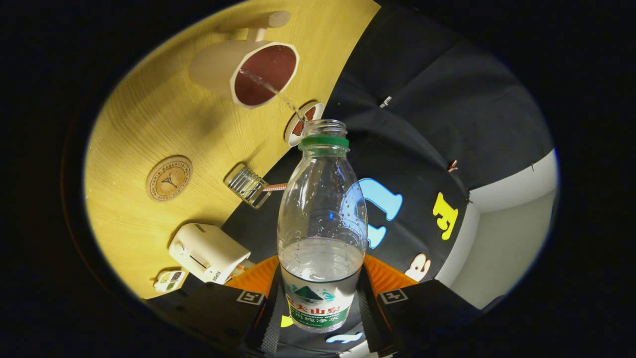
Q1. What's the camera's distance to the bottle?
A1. Depth: 3.5 inches.

